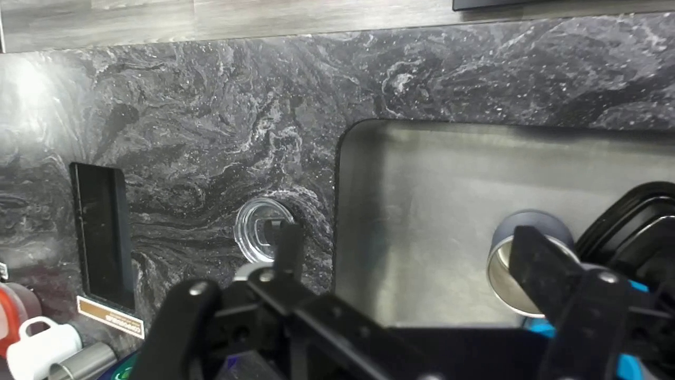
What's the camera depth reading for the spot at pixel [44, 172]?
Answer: roughly 27.8 inches
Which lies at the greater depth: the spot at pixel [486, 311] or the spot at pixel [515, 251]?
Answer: the spot at pixel [486, 311]
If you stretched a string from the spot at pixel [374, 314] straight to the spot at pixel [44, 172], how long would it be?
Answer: roughly 25.3 inches
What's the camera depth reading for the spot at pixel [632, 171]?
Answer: roughly 16.9 inches
